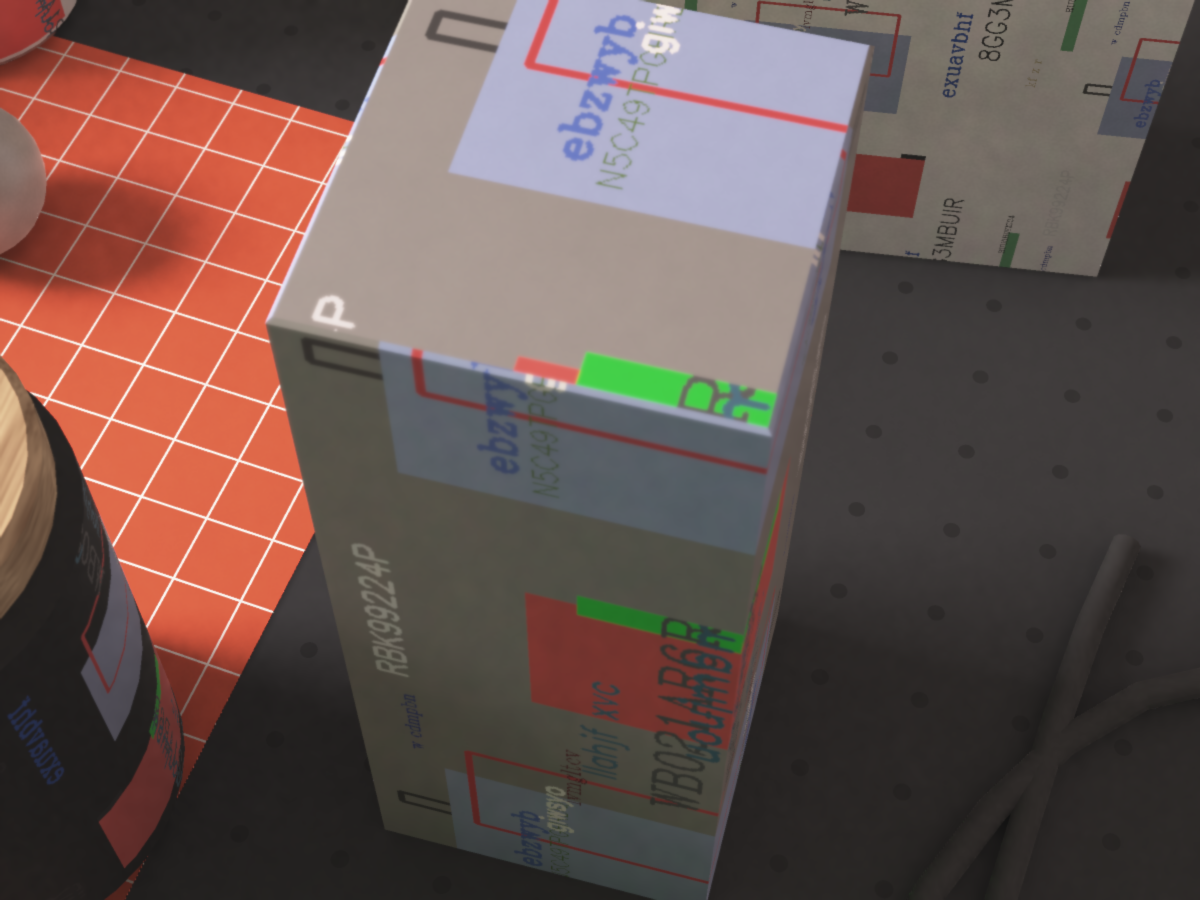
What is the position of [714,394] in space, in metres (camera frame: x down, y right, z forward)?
(-0.008, 0.016, 0.269)

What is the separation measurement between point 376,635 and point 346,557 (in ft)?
0.090

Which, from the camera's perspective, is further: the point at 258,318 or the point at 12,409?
the point at 258,318

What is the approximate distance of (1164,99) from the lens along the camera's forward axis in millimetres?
555

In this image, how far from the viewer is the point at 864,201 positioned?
0.507 m

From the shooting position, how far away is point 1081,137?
477 mm

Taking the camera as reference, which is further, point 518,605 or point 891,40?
point 891,40

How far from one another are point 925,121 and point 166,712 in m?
0.227

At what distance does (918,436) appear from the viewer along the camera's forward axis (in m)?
0.494

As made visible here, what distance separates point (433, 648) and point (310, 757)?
4.23 inches

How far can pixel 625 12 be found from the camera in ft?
1.011

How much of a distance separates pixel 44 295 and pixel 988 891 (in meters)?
0.282

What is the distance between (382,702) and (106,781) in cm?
6.1

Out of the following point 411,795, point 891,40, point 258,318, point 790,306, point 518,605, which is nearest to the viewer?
point 790,306

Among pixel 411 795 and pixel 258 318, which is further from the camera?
pixel 258 318

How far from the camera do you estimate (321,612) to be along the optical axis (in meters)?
0.467

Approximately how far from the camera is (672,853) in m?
0.403

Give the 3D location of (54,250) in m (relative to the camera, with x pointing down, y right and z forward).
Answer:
(-0.053, -0.145, 0.524)

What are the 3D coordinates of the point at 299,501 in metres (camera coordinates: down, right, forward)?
(0.013, -0.074, 0.483)

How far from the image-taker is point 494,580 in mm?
323

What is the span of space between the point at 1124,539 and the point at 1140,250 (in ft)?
0.313

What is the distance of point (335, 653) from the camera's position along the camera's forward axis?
461mm

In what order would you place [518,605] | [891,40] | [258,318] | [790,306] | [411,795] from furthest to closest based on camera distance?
[258,318]
[891,40]
[411,795]
[518,605]
[790,306]
